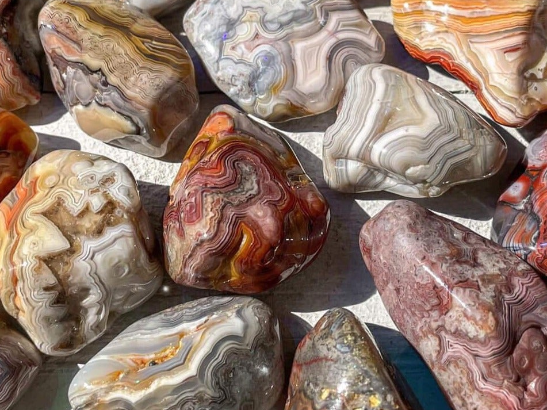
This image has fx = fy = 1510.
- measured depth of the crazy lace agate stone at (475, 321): 18cm
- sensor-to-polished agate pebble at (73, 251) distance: 19cm
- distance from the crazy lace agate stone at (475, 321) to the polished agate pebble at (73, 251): 5cm
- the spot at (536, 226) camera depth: 19cm
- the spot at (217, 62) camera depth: 20cm
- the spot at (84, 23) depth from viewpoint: 20cm
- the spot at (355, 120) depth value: 19cm
